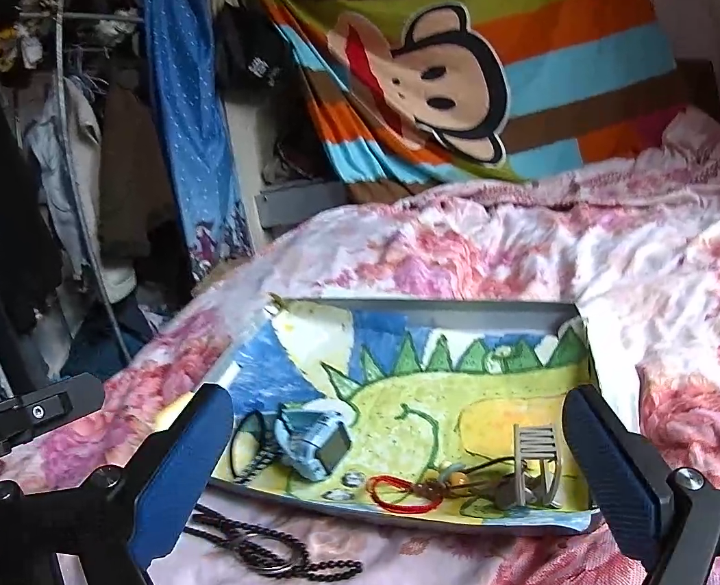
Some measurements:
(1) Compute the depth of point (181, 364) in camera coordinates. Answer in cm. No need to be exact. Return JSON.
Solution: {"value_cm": 51}
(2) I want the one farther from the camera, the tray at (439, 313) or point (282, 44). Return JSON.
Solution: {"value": "point (282, 44)"}
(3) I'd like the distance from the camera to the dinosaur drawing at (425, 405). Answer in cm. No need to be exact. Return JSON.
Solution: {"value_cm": 36}
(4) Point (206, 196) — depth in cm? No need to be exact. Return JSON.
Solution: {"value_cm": 119}
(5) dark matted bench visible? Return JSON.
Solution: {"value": false}
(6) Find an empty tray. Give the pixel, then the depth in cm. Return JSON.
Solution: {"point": null, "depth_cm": null}
